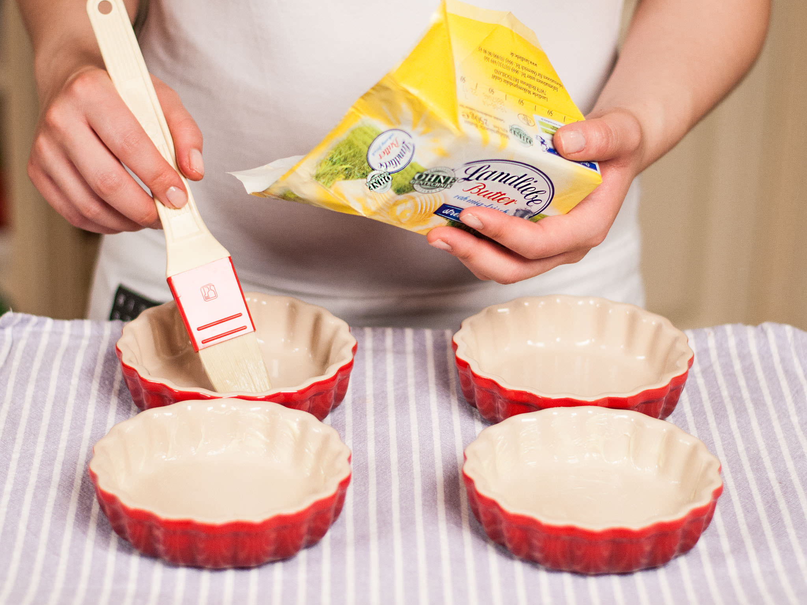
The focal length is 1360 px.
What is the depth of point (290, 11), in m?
0.804
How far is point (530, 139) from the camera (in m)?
0.658
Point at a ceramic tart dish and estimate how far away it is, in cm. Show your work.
Location: (220, 481)
Edges: (94, 481), (348, 481)
Size in pixels = 348 − 94 = 254 px
Real size ≈ 12.2 cm
Distance from the camera = focal length × real size ÷ size in pixels = 1360 × 12.2 ÷ 254 = 65.3 cm
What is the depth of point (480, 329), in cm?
78.8
